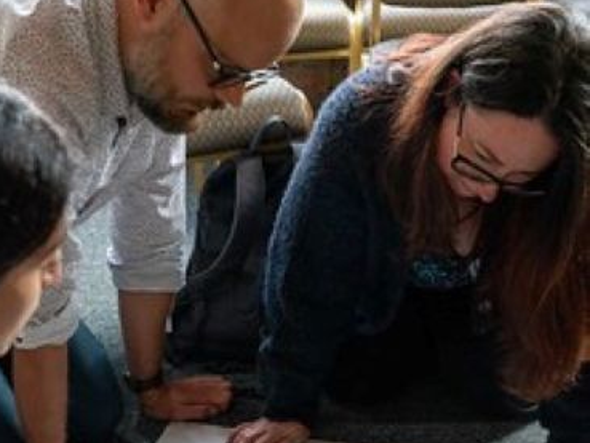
Between the man's glasses at (218, 64) and the backpack strap at (245, 203), the more distant from the lens is the backpack strap.
The physical length of the black bag at (231, 253) comes to roughly 0.39 m.
The black bag at (231, 253) lies at roughly 2.37 m from the camera.
